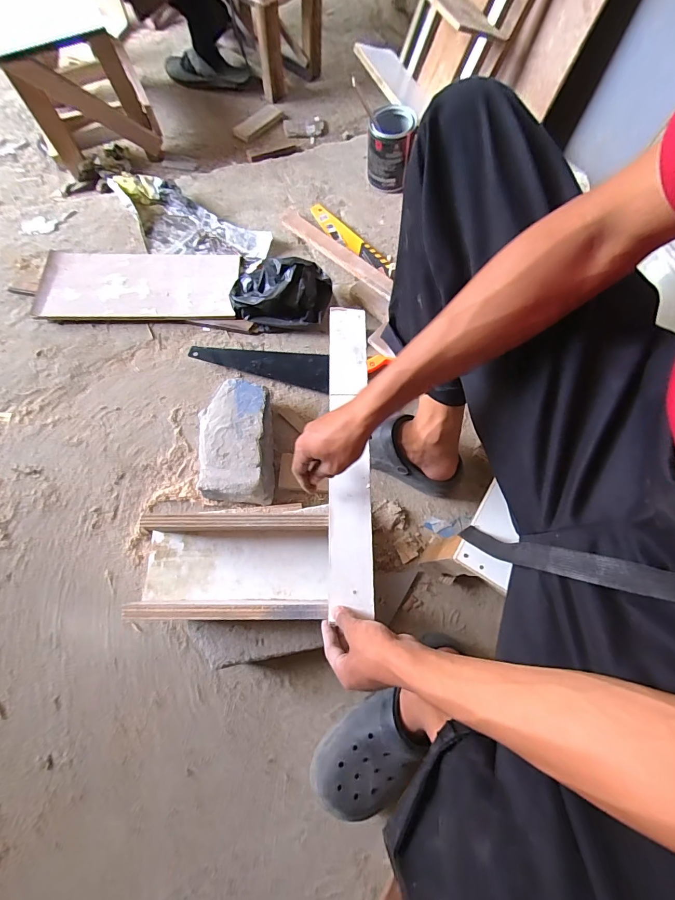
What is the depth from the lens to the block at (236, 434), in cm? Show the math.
Opposite edges: (238, 377), (236, 504)
Physical size parallel to the image plane ≈ 22.5 cm
Apparent size = √((238 − 236)² + (504 − 377)²) = 127 px
Focal length ≈ 380 px
Distance from the camera = focal length × physical size / apparent size = 380 × 22.5 / 127 = 67.3 cm
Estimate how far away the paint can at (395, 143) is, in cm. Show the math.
Opposite edges: (401, 104), (380, 191)
Physical size parallel to the image plane ≈ 21.4 cm
Apparent size = √((401 − 380)² + (191 − 104)²) = 89 px
Distance from the camera = focal length × physical size / apparent size = 380 × 21.4 / 89 = 91.4 cm
